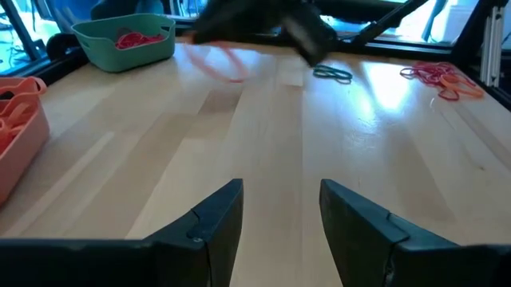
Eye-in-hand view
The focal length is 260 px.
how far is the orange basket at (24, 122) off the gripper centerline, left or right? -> 9.6 in to the left or so.
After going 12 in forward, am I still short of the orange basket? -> nope
